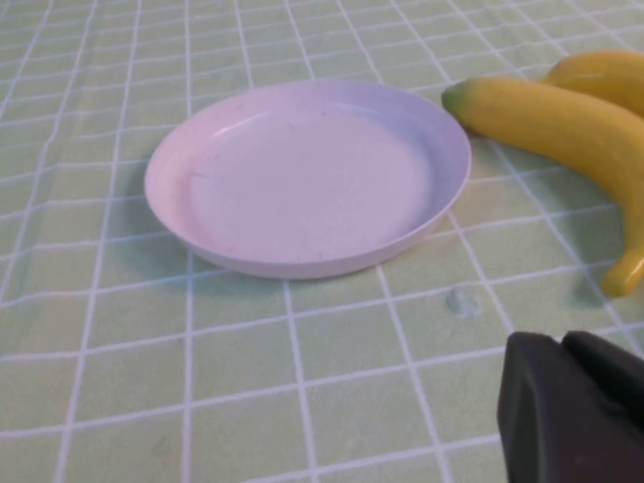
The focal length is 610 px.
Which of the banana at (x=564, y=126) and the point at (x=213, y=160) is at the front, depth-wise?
banana at (x=564, y=126)
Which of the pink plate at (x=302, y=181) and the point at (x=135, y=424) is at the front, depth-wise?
point at (x=135, y=424)
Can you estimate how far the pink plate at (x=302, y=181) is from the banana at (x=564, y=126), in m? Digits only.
0.153
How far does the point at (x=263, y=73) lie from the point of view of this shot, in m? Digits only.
0.493
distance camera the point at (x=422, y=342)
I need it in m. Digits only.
0.274
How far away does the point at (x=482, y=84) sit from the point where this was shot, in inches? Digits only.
15.2
